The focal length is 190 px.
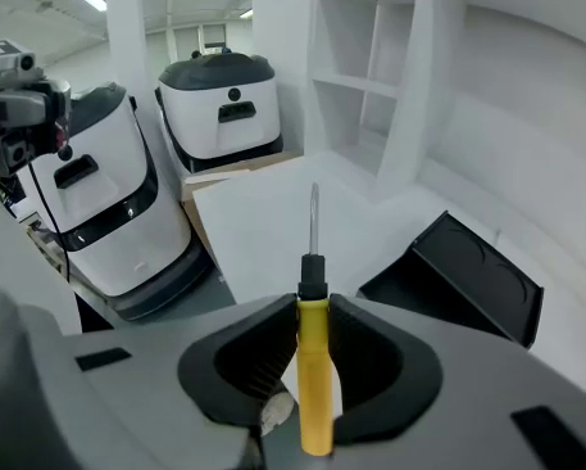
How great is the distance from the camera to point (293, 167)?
1.751 feet

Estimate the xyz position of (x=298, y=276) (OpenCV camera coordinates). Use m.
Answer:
(0.008, 0.069, 0.319)

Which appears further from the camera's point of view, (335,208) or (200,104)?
(200,104)

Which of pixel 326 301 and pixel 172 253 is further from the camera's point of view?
pixel 172 253

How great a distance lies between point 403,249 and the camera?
341 millimetres

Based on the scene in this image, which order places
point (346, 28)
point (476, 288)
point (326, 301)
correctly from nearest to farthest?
point (326, 301)
point (476, 288)
point (346, 28)

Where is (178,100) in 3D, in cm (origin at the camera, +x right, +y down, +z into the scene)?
(-45.9, -49.9, 59.9)

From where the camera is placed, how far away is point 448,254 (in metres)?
0.247

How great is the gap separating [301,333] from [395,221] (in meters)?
0.365

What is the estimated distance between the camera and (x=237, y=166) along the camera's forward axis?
69.9cm

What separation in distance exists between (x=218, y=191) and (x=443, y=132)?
23.73 inches

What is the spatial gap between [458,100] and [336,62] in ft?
1.081

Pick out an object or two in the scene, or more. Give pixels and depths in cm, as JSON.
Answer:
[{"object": "screwdriver", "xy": [314, 370], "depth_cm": 11.4}]

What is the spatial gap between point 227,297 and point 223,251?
0.830m

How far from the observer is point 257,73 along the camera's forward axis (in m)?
0.634

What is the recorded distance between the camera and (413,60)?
198 mm

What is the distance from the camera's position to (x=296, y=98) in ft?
2.792

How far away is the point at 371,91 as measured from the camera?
30.8 centimetres
